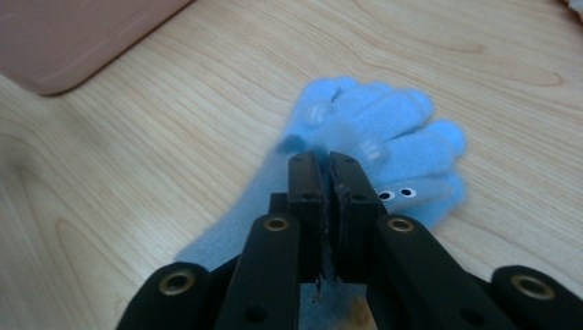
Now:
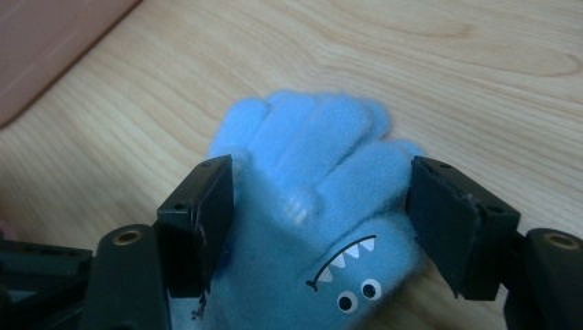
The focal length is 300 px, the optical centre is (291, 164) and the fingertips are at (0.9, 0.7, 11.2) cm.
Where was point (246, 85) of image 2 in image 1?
[304, 74]
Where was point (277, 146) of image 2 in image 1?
[355, 108]
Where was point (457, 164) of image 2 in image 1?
[477, 141]
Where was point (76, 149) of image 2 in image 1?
[145, 114]
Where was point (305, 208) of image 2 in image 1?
[378, 151]
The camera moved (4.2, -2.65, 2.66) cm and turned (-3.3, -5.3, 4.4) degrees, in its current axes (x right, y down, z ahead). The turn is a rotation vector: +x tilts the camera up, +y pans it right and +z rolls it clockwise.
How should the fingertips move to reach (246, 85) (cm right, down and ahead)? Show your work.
In image 1: (304, 74)
Lens distortion: small
Without the rotation = (304, 74) rotated by (3.3, 5.3, -4.4) degrees = (325, 52)
Disparity in x = 325 − 246 = 79 px
Pixels from centre = 325 − 291 = 34 px
Depth = (focal length × move right − pixels from centre × move ahead) ÷ disparity = (300 × 4.2 − 34 × 2.66) ÷ 79 = (1260 − 90.44) ÷ 79 = 1169.56 ÷ 79 = 14.8 cm
Right of the camera = (x − centre x) × depth ÷ focal length = (246 − 291) × 14.8 ÷ 300 = -2.2 cm
Down from the camera = (y − centre y) × depth ÷ focal length = (85 − 164) × 14.8 ÷ 300 = -3.9 cm
Offset = (right, down, depth) − fingertips = (-2.2, -3.9, 14.8) − (0.9, 0.7, 11.2) = (-3.1, -4.6, 3.6) cm
Between the fingers? no
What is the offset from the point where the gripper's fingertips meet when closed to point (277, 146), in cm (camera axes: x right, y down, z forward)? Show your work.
In image 1: (355, 108)
Lens distortion: small
Without the rotation = (355, 108) rotated by (3.3, 5.3, -4.4) degrees = (380, 82)
Disparity in x = 380 − 277 = 103 px
Pixels from centre = 380 − 291 = 89 px
Depth = (focal length × move right − pixels from centre × move ahead) ÷ disparity = (300 × 4.2 − 89 × 2.66) ÷ 103 = (1260 − 236.74) ÷ 103 = 1023.26 ÷ 103 = 9.9 cm
Right of the camera = (x − centre x) × depth ÷ focal length = (277 − 291) × 9.9 ÷ 300 = -0.5 cm
Down from the camera = (y − centre y) × depth ÷ focal length = (146 − 164) × 9.9 ÷ 300 = -0.6 cm
Offset = (right, down, depth) − fingertips = (-0.5, -0.6, 9.9) − (0.9, 0.7, 11.2) = (-1.4, -1.3, -1.3) cm
Between the fingers? maybe
